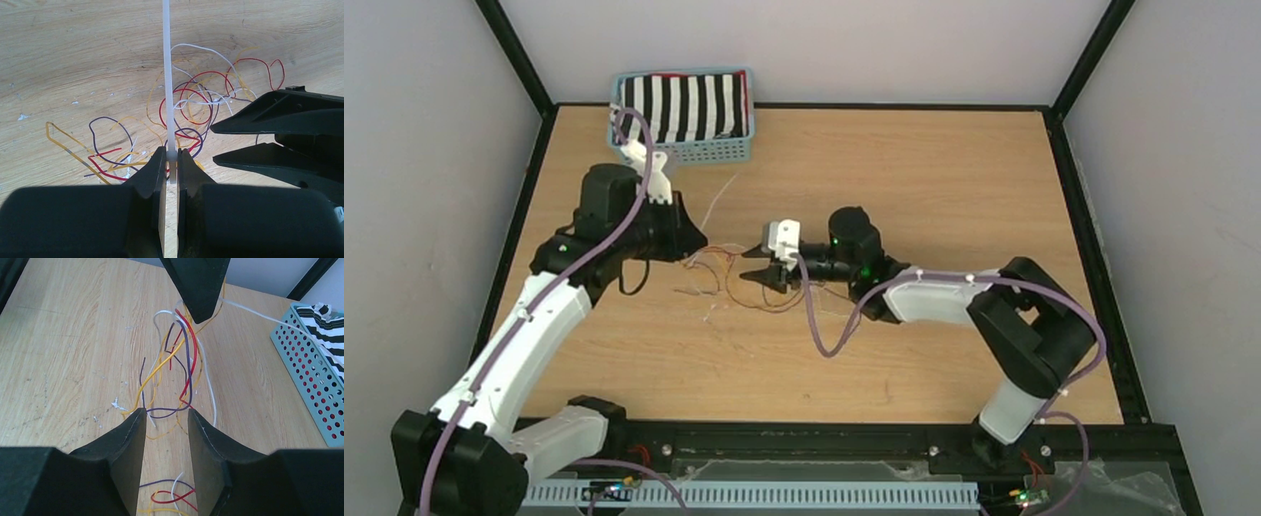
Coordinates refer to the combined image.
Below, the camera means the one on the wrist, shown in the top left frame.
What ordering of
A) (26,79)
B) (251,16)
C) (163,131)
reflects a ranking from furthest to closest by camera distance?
1. (251,16)
2. (163,131)
3. (26,79)

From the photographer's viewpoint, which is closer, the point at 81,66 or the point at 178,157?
the point at 178,157

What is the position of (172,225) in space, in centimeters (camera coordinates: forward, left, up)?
(34.8, 0.1, -15.9)

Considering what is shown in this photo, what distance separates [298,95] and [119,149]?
24.1 cm

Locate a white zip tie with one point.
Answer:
(167, 64)

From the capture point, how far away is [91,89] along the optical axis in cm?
30.5

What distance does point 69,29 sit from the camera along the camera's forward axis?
0.295m

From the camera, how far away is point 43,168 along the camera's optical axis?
0.921 ft

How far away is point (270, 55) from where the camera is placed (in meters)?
0.433

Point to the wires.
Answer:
(188,102)

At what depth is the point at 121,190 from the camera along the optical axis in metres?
0.040

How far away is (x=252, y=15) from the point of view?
41.7 cm

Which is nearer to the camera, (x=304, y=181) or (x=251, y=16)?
(x=304, y=181)

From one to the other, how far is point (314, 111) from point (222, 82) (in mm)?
239

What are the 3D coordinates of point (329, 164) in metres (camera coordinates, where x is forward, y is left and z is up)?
(0.180, -0.136, -0.030)

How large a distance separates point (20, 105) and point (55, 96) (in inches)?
1.69

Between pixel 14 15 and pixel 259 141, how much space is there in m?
0.441

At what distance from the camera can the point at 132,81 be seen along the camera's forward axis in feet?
1.073

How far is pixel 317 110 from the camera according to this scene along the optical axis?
0.527ft
